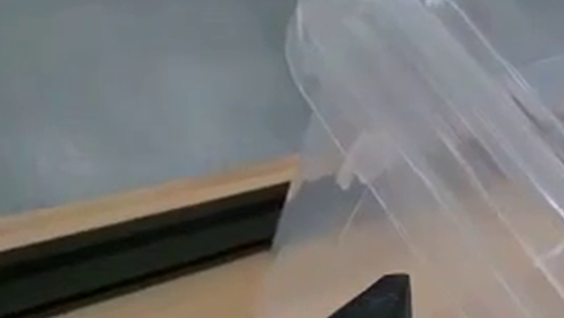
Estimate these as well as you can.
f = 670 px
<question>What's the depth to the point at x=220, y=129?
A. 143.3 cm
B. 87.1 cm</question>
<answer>A. 143.3 cm</answer>
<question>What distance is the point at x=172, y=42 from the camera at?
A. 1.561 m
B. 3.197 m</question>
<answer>A. 1.561 m</answer>
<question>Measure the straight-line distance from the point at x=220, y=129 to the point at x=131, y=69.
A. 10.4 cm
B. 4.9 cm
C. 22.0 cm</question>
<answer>C. 22.0 cm</answer>
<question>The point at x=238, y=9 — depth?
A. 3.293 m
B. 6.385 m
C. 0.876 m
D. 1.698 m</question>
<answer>D. 1.698 m</answer>
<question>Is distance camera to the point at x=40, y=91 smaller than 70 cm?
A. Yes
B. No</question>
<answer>B. No</answer>
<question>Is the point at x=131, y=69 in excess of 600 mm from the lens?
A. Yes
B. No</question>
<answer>A. Yes</answer>
